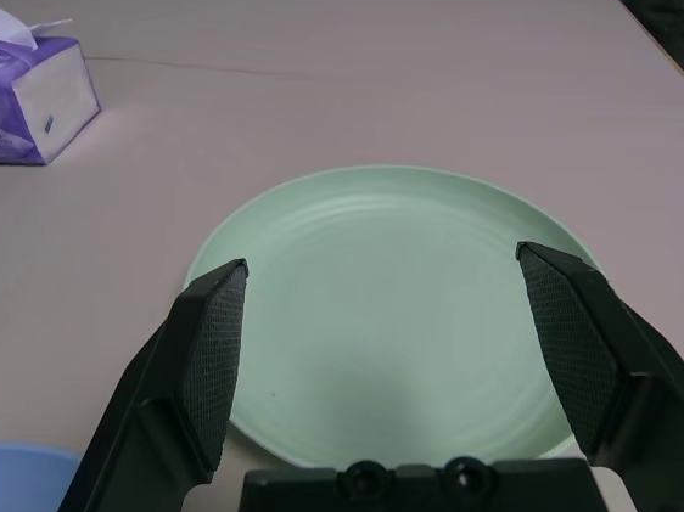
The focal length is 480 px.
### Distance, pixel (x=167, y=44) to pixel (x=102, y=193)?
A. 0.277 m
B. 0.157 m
A

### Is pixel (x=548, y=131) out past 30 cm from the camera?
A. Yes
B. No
A

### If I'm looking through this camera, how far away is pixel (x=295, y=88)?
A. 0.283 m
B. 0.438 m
B

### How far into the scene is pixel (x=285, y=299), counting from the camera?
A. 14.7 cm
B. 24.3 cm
B

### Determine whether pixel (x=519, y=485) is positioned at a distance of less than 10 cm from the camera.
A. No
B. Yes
B

